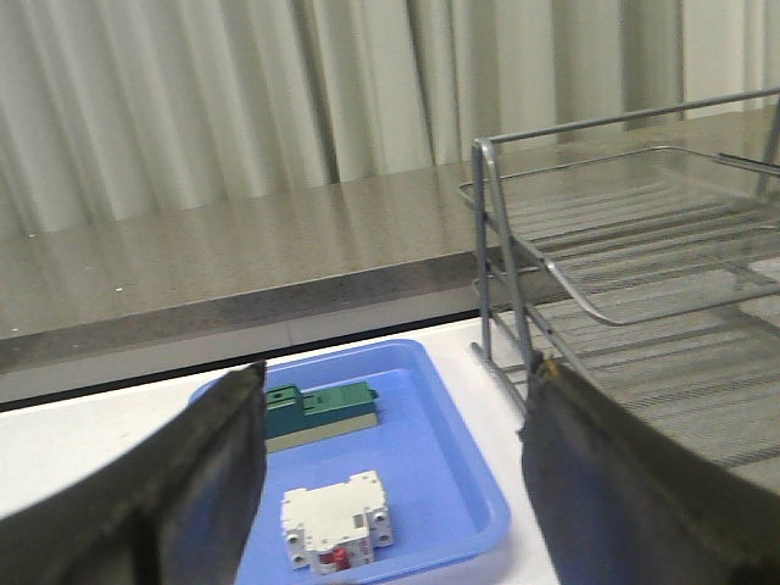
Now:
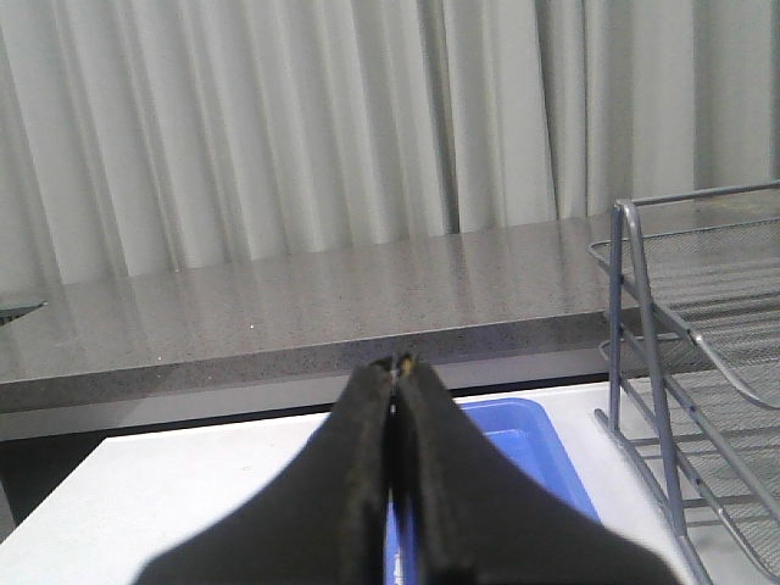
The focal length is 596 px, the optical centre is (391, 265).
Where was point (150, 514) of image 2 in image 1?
[19, 494]
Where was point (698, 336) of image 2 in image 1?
[551, 264]
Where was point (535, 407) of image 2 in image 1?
[416, 346]
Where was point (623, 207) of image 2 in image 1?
[481, 146]
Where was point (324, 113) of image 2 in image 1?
[186, 59]
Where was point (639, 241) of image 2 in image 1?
[496, 178]
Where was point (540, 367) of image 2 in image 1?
[419, 308]
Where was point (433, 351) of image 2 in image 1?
[315, 300]
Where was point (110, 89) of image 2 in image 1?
out of view
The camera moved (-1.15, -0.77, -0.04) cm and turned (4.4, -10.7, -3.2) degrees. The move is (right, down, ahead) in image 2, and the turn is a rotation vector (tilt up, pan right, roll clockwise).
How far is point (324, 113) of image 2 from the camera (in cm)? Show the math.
In image 1: (186, 59)
Lens distortion: small
Corrected for the turn = (186, 59) rotated by (-4.4, 10.7, 3.2) degrees = (317, 109)
Disparity in x = 317 - 324 = -7 px, too small to triangulate
Estimated depth ≈ 129.1 cm
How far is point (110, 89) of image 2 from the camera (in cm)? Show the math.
In image 1: out of view, so can't triangulate
Estimated depth ≈ 129.5 cm
